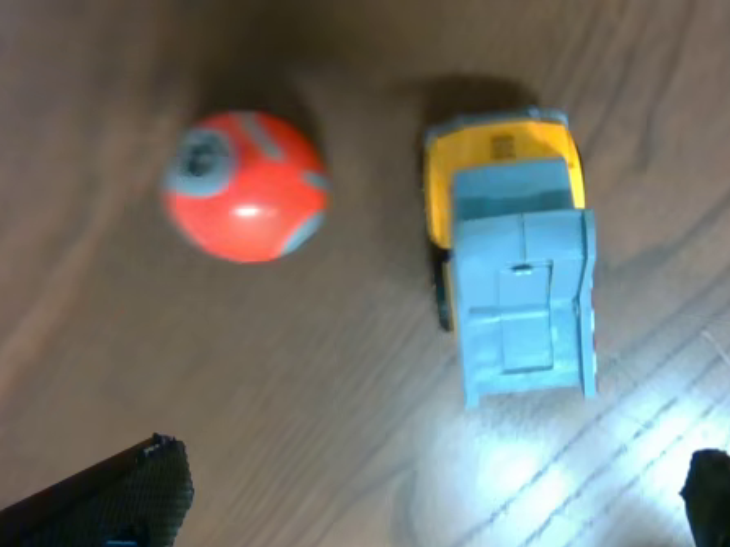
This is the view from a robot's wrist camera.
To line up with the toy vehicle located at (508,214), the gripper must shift right.
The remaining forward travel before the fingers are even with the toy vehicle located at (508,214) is 9.0 cm.
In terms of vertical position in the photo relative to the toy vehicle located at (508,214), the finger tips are further down.
